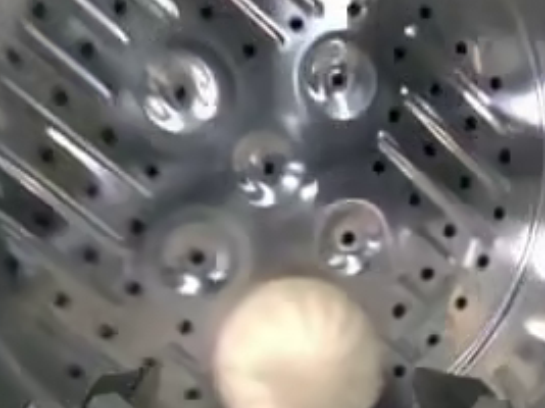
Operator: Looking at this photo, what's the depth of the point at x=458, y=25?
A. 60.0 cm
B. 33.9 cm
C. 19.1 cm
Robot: B
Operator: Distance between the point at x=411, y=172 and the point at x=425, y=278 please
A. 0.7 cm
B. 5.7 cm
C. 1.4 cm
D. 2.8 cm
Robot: B
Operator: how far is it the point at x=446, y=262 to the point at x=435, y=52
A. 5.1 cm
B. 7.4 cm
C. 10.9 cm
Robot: C
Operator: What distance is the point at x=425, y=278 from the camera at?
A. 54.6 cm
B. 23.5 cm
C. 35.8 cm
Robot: C
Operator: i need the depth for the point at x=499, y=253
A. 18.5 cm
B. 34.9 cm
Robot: B
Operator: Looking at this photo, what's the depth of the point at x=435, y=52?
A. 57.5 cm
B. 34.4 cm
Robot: B
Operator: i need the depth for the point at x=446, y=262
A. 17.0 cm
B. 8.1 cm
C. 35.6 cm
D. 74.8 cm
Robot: C
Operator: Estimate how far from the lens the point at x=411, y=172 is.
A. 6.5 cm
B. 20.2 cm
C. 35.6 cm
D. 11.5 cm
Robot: C
